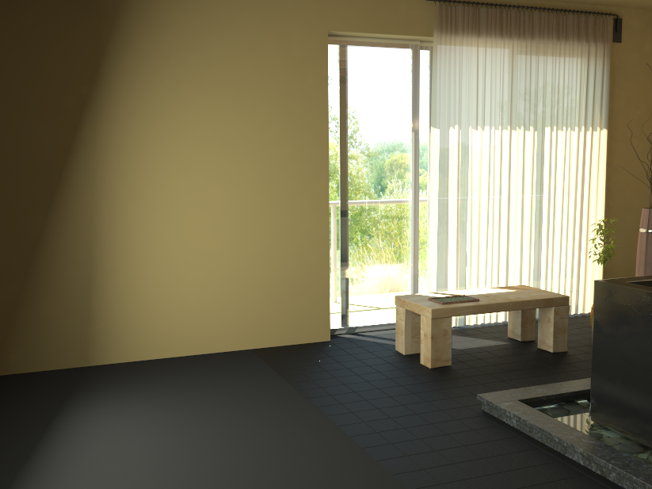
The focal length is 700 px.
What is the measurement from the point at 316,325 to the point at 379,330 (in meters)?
0.64

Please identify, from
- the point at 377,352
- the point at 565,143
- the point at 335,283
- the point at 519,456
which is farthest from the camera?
the point at 565,143

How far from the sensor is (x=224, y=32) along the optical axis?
4.85m

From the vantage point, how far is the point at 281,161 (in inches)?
201

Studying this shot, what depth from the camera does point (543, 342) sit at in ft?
16.6

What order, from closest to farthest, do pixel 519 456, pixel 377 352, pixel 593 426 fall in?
pixel 519 456
pixel 593 426
pixel 377 352

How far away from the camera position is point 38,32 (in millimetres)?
4413

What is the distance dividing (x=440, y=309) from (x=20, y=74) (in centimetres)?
308

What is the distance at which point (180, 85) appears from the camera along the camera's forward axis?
4774 millimetres

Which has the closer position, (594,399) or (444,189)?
(594,399)

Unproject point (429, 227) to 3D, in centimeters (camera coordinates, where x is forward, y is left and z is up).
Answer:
(557, -82, 13)

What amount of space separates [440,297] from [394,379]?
30.6 inches

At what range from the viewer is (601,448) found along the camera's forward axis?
3.14m

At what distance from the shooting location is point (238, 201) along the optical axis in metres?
5.01

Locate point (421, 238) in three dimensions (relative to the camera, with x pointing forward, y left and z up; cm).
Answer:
(582, -79, 5)

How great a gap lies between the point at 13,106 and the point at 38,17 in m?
0.59

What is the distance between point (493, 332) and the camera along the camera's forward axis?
5627mm

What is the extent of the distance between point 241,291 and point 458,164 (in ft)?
6.55

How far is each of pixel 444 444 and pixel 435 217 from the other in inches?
98.2

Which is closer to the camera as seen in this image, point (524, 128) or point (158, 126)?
point (158, 126)

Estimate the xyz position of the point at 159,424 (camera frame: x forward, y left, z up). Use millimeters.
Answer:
(3663, 871, -942)

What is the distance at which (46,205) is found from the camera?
4.53 m

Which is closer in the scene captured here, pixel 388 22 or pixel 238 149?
pixel 238 149
